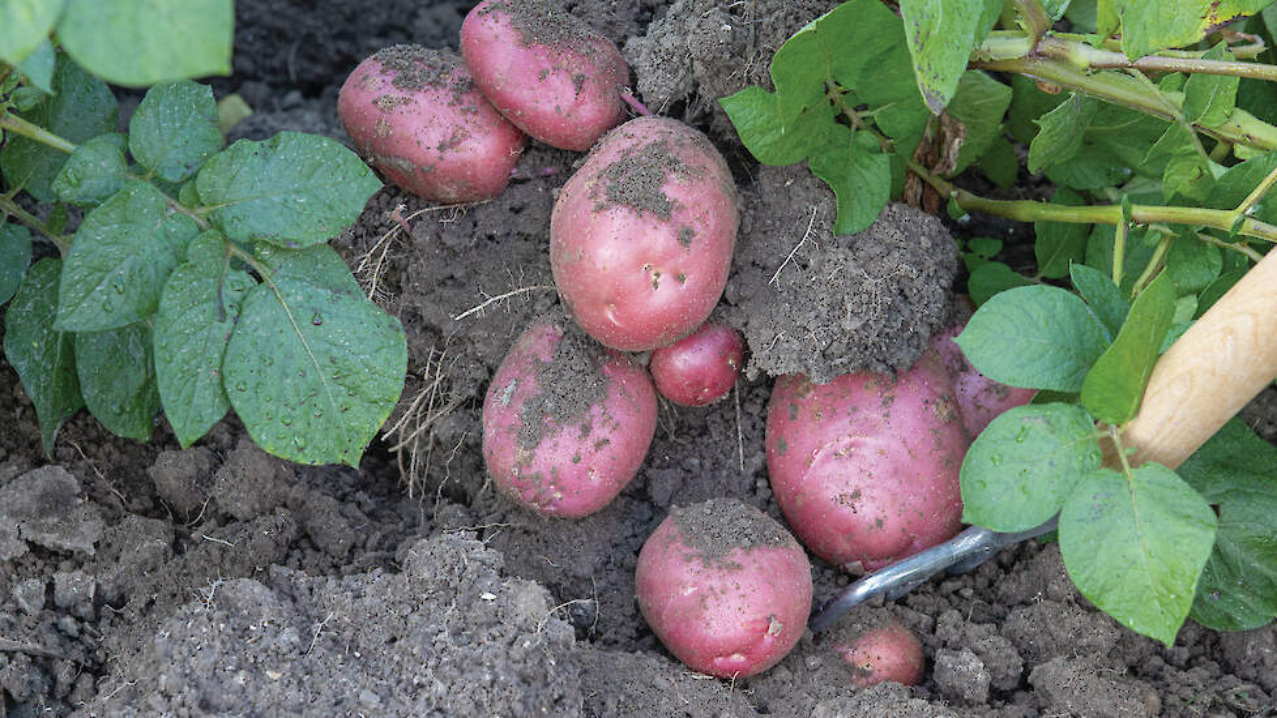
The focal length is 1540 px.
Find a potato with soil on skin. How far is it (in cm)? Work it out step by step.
Location: (644, 235)
Edges: (618, 347), (673, 120)
Apparent size = √((673 - 618)² + (347 - 120)²) = 234 px
Real size ≈ 8.4 cm
Distance from the camera = focal length × real size / apparent size = 1540 × 8.4 / 234 = 55.3 cm
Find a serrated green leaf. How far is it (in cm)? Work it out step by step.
Location: (314, 362)
Edges: (306, 249), (321, 461)
Apparent size = √((321 - 306)² + (461 - 249)²) = 213 px
Real size ≈ 7.4 cm
Distance from the camera = focal length × real size / apparent size = 1540 × 7.4 / 213 = 53.5 cm
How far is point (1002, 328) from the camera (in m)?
0.508
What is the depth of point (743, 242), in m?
0.590
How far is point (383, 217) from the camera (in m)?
0.623
